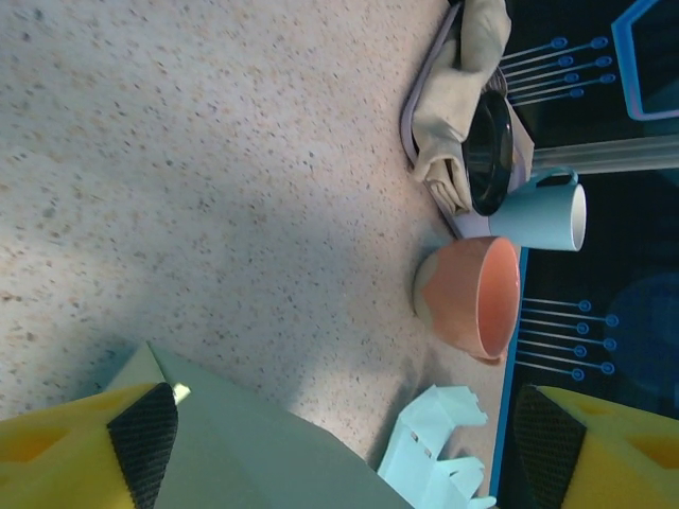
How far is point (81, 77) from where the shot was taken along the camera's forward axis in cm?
18.7

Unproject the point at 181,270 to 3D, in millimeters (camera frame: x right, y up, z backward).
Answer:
(-88, -9, -229)

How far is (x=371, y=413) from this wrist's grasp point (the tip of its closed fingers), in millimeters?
305

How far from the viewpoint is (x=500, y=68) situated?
1.811 feet

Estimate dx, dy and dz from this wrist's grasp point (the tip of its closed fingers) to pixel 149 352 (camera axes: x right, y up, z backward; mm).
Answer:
(-92, -13, -102)

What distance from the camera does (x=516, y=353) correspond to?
70.8 cm

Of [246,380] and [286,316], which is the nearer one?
[246,380]

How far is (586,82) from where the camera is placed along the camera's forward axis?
547 millimetres

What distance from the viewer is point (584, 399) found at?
81 millimetres

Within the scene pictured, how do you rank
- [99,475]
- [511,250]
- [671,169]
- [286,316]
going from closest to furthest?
[99,475] < [286,316] < [511,250] < [671,169]

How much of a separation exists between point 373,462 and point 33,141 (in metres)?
0.357

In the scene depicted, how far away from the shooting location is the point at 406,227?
1.331 ft

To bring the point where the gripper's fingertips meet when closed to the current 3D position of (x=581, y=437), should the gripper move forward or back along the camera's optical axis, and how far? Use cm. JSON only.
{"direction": "back", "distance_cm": 2.5}

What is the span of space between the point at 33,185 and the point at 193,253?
8.2cm

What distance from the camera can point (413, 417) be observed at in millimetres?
412

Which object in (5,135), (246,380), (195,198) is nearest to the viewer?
(5,135)

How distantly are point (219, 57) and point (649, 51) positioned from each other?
507 mm

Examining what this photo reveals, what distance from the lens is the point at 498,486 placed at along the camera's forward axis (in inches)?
26.40

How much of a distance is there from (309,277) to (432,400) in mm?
211

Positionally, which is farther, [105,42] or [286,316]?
[286,316]

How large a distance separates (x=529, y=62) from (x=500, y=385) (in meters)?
0.463

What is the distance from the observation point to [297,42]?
28.6cm

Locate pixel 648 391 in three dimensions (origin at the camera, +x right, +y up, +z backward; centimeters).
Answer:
(44.4, -19.8, -58.7)

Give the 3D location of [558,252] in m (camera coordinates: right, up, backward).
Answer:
(0.378, 0.002, -0.708)

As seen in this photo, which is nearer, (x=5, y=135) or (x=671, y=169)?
(x=5, y=135)

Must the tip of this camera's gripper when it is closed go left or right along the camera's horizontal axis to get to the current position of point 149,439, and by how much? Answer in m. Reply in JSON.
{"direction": "left", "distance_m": 0.040}

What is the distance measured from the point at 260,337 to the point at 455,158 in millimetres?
219
